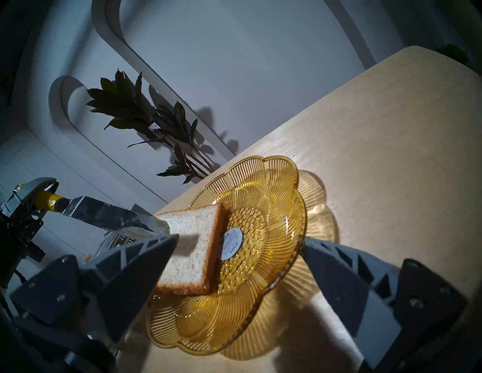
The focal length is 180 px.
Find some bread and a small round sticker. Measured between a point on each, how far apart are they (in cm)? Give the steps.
Bread: pixel (188, 272), depth ≈ 17.0 cm
Small round sticker: pixel (233, 237), depth ≈ 18.5 cm
Offset across the image ≈ 5.3 cm
Depth offset = 18.5 − 17.0 = 1.5 cm
Straight-line distance = √(offset across the image² + depth offset²) = √(5.3² + 1.5²) = 5.5 cm
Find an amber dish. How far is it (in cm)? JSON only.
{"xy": [261, 198], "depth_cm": 19.5}
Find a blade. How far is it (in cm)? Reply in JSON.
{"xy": [119, 220], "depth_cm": 18.8}
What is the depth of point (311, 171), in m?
0.195
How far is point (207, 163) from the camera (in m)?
1.671
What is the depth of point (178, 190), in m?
2.339
